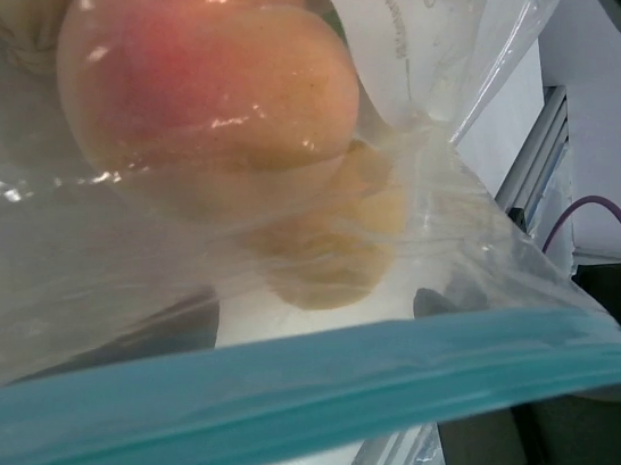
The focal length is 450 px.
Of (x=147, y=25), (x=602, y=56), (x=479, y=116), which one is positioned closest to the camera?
(x=147, y=25)

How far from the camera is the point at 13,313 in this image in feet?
0.401

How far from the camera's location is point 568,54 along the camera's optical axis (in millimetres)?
514

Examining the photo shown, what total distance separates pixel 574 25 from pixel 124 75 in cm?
54.8

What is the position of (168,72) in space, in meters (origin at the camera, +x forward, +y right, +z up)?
(0.105, -0.033, 0.037)

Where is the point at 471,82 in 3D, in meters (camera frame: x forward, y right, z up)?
(0.330, 0.121, 0.113)

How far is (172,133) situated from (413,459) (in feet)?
1.035

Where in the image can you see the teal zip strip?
[301, 385]

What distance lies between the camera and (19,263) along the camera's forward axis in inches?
4.83

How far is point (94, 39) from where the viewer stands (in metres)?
0.103

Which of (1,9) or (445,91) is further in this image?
(445,91)

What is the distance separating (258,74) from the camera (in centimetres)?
11.4

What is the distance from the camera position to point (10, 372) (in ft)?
0.410

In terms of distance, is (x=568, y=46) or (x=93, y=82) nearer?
(x=93, y=82)

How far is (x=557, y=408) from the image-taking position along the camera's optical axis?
60 mm

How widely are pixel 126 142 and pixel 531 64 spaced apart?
447 millimetres

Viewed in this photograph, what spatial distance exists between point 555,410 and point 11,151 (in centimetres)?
13.6

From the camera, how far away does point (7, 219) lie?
0.120 m
